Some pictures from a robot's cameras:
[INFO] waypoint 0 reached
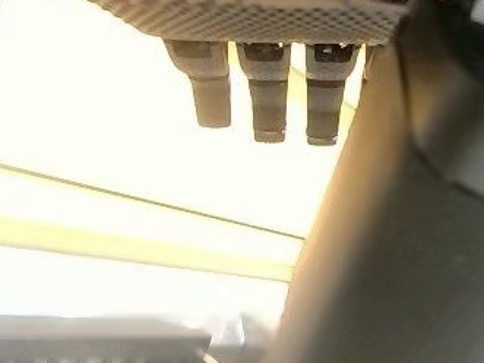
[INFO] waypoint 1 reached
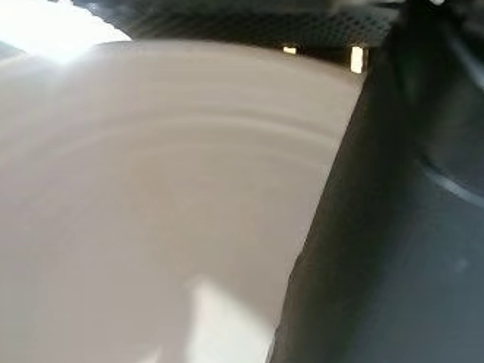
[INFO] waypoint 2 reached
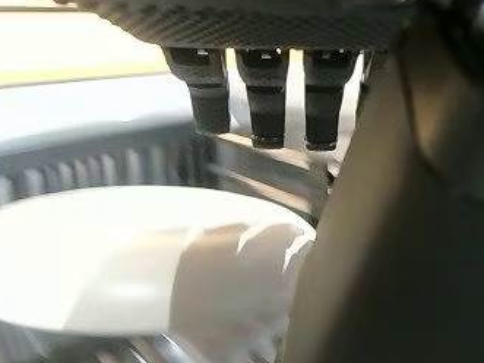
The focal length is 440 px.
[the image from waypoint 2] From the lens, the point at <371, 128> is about 6.0 centimeters away.
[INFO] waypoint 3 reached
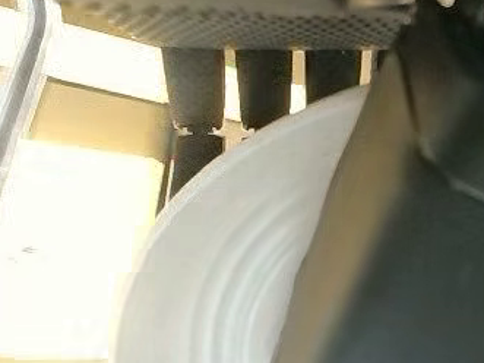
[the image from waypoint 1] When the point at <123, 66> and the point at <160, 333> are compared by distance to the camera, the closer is the point at <123, 66>.
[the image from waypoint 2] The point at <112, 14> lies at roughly 7.3 centimeters from the camera.
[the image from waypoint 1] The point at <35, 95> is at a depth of 10.4 centimeters.
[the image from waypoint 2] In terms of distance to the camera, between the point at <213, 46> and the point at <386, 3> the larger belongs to the point at <213, 46>.
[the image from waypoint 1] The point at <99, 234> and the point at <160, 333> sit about 3.7 centimeters from each other.
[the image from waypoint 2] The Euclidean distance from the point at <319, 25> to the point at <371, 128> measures 2.3 centimeters.
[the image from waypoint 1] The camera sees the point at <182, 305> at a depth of 14.3 centimeters.
